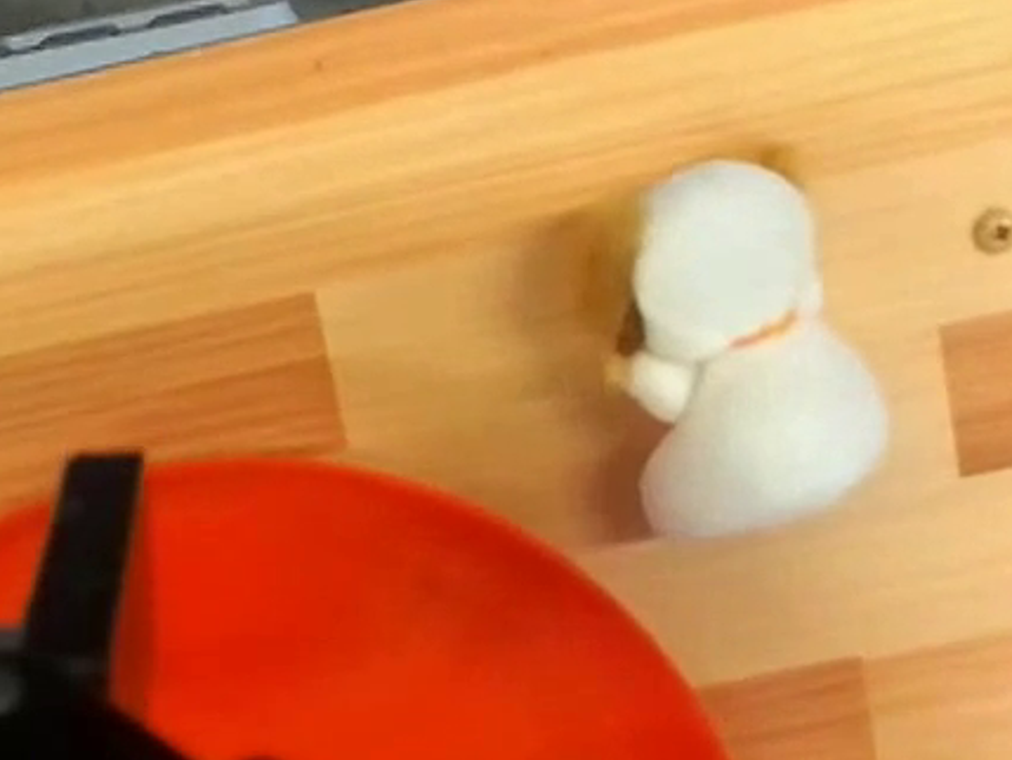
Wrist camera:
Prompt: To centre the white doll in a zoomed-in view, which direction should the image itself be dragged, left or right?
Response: left

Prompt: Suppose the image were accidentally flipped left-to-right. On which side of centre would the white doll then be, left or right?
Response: left

